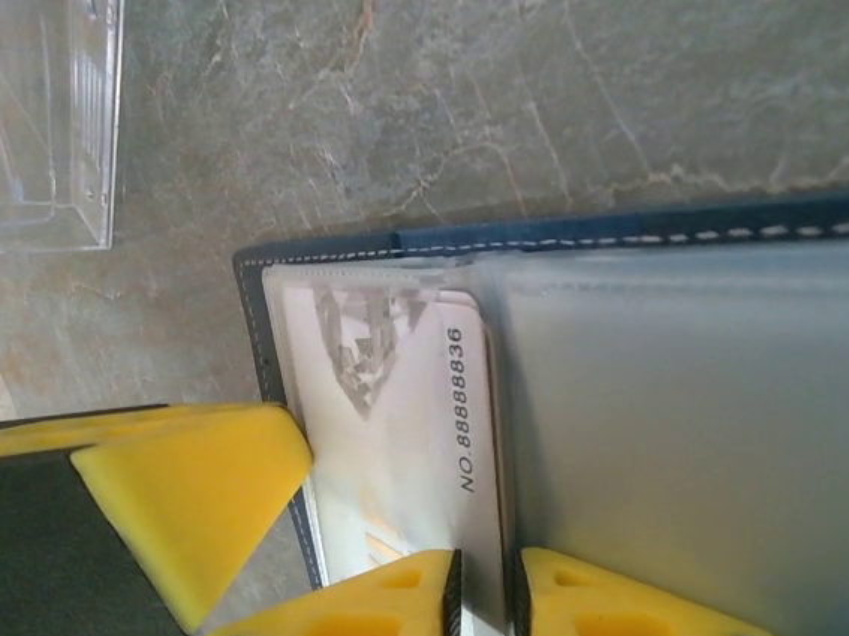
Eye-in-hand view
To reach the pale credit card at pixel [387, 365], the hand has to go left.
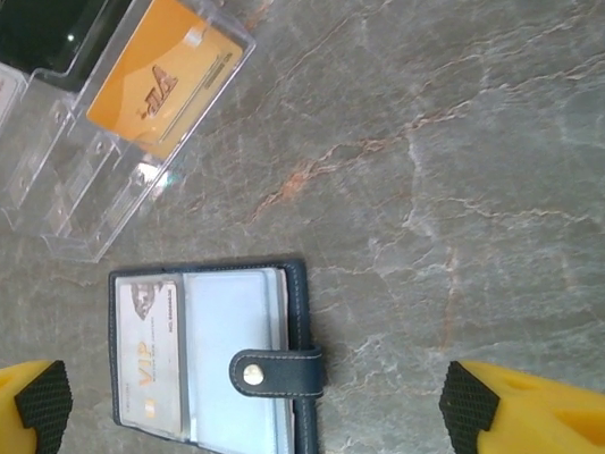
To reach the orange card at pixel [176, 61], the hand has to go left.
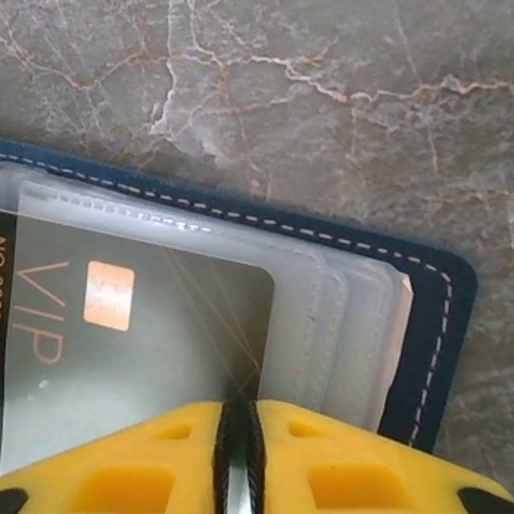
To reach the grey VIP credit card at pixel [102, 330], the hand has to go left.
